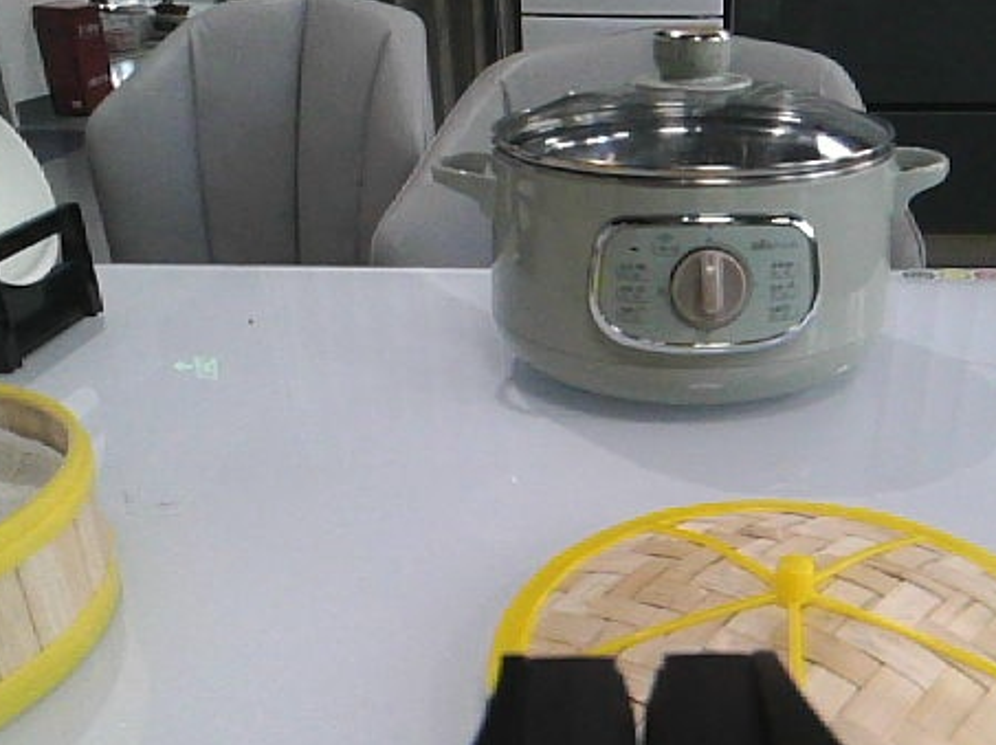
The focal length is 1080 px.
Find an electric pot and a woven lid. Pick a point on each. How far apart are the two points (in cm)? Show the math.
Electric pot: pixel (691, 216), depth ≈ 55.0 cm
Woven lid: pixel (955, 677), depth ≈ 35.7 cm
Difference across the image ≈ 20.7 cm
Depth difference = 55.0 − 35.7 = 19.3 cm
Straight-line distance = √(difference across the image² + depth difference²) = √(20.7² + 19.3²) = 28.3 cm
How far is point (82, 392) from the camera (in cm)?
65.0
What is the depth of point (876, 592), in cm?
39.2
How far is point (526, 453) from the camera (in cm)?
57.6
